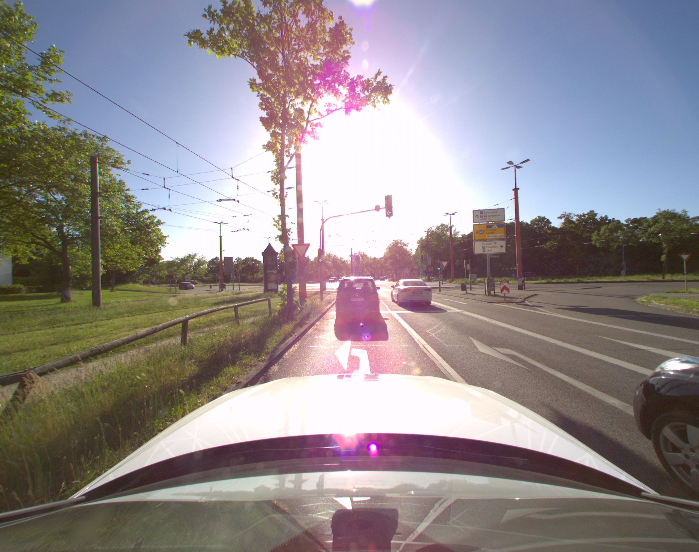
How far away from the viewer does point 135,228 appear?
24234 mm

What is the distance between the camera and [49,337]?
6.87 m

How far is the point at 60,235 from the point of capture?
23354 millimetres

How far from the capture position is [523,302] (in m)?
14.5

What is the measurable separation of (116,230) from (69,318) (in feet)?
46.3

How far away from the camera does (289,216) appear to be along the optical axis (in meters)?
9.64

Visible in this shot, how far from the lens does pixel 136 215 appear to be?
2488 cm

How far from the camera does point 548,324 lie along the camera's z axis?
8.05 meters

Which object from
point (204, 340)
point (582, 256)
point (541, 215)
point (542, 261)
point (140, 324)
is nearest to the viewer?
point (204, 340)

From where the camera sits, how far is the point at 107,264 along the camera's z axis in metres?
40.6

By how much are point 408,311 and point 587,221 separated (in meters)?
66.9

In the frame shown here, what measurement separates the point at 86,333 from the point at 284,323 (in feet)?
18.8

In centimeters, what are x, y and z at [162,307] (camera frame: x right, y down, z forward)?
(-1050, 180, 1433)

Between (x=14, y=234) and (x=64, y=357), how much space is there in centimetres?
2437

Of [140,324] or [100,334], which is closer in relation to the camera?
[100,334]

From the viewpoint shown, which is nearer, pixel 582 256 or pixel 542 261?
pixel 582 256

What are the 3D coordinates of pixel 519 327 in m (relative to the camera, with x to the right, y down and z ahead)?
(4.78, 1.52, 7.56)

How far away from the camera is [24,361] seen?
14.9 feet

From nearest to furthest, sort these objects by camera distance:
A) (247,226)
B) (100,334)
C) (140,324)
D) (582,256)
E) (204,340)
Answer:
(204,340), (100,334), (140,324), (247,226), (582,256)

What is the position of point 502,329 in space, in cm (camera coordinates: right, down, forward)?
(420, 154, 742)

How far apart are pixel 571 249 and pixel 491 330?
6822 cm

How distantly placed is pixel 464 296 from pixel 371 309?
41.9 feet
